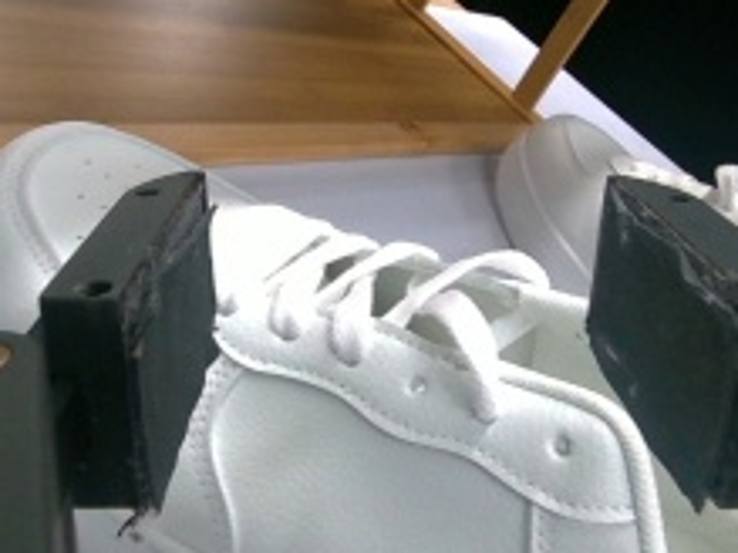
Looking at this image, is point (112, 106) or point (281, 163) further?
point (281, 163)

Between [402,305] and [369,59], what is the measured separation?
356 mm

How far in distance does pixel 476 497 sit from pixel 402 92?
1.192ft

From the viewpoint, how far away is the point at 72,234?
0.626 feet

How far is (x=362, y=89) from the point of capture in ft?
1.47

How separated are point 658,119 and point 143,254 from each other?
1376 millimetres

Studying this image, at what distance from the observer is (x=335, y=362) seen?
15.7cm

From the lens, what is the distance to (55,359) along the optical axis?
74mm

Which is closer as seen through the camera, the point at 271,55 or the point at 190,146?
the point at 190,146

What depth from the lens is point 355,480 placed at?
0.509 feet

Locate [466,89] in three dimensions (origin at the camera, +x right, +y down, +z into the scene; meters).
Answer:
(0.071, -0.137, 0.529)

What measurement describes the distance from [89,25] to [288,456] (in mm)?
286

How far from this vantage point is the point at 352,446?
0.15 metres

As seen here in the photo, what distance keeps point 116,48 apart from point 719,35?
1.17 metres

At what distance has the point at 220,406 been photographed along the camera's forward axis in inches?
6.27

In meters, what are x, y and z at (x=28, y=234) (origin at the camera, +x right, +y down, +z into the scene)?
(-0.087, -0.011, 0.186)

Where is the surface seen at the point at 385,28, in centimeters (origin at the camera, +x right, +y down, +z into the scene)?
(1.3, -18.8, 54.5)

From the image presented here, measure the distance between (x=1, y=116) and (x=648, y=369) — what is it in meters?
0.27

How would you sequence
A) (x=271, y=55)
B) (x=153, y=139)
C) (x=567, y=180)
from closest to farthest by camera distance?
1. (x=153, y=139)
2. (x=567, y=180)
3. (x=271, y=55)

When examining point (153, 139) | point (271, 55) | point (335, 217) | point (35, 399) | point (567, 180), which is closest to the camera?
point (35, 399)

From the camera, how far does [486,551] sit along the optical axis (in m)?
0.15

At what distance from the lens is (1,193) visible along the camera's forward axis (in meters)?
0.19

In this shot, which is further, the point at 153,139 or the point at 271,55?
the point at 271,55
